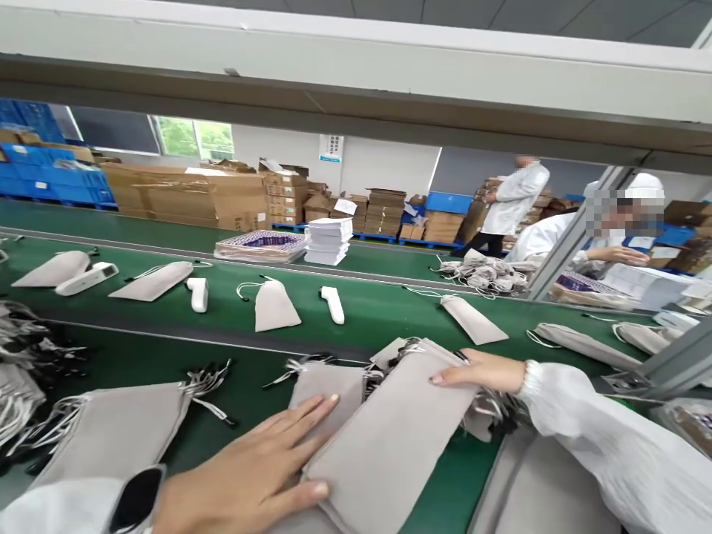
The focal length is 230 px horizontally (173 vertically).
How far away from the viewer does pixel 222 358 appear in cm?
36.3

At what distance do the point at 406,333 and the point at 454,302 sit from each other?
16.8 centimetres

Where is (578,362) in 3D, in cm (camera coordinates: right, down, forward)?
(43.2, 24.5, 41.5)

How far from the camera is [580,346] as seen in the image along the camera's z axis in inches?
16.90

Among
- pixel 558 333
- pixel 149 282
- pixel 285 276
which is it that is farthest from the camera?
pixel 285 276

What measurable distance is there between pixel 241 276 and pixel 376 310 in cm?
40.1

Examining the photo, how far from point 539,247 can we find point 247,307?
109.6 cm

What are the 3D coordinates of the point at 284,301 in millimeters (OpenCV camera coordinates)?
(-155, 101, 512)

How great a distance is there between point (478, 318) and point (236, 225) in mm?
1231

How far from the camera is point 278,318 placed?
1.522ft

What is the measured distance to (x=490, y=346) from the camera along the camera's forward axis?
457 mm

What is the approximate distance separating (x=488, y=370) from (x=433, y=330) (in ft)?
0.84

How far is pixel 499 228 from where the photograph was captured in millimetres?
2283

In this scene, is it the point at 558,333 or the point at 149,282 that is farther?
the point at 149,282

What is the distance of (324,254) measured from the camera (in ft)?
2.45

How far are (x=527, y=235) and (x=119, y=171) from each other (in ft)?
5.94

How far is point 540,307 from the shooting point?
0.65m

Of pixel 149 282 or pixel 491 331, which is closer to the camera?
pixel 491 331

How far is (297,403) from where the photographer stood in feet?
0.93

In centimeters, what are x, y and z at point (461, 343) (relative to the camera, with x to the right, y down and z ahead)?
(21.4, 20.6, 45.0)

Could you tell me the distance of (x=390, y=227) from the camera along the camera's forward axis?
11.083 feet

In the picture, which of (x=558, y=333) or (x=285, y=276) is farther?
(x=285, y=276)

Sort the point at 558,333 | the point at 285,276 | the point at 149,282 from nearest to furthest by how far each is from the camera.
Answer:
the point at 558,333 < the point at 149,282 < the point at 285,276
